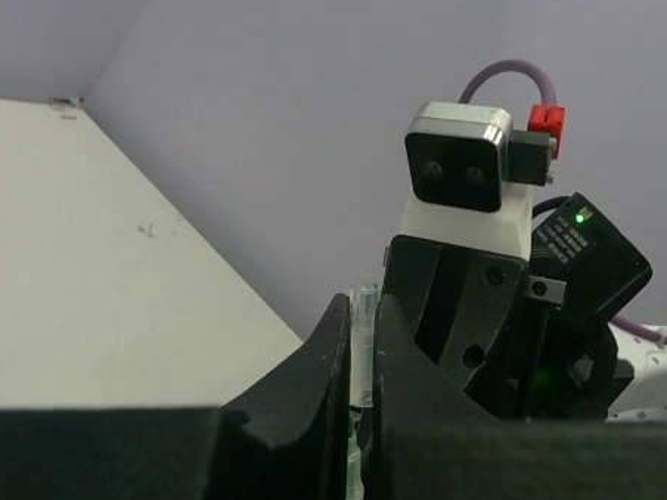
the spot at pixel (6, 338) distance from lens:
0.52 m
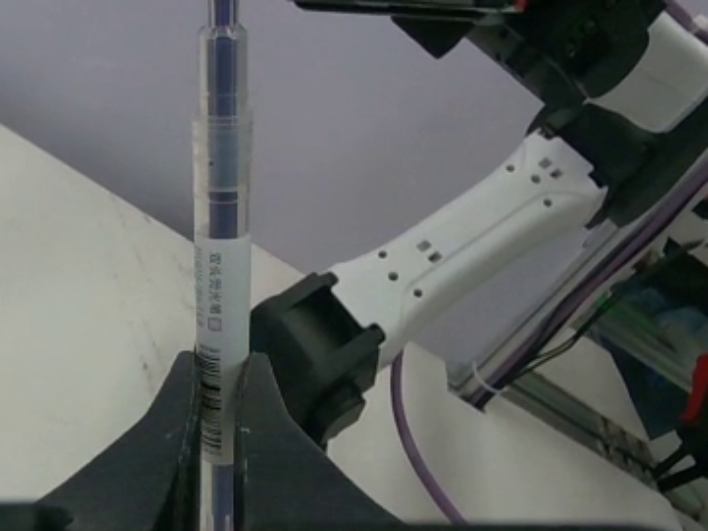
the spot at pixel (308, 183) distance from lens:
0.76 m
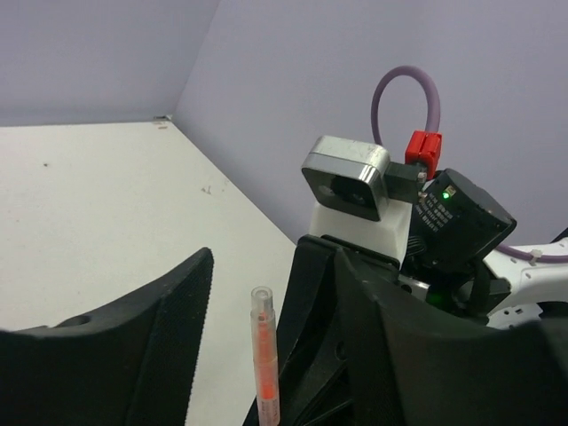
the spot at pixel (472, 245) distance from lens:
0.23 m
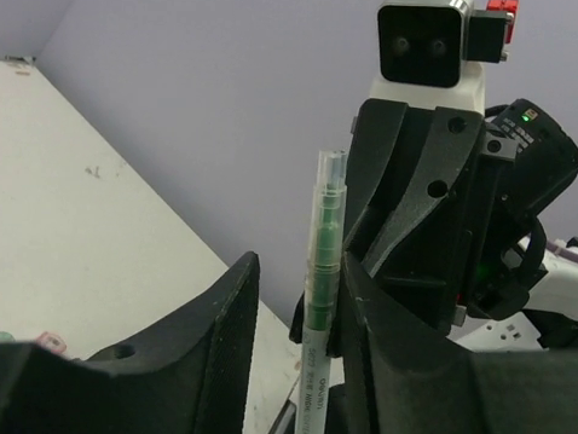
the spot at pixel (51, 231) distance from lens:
0.59 m
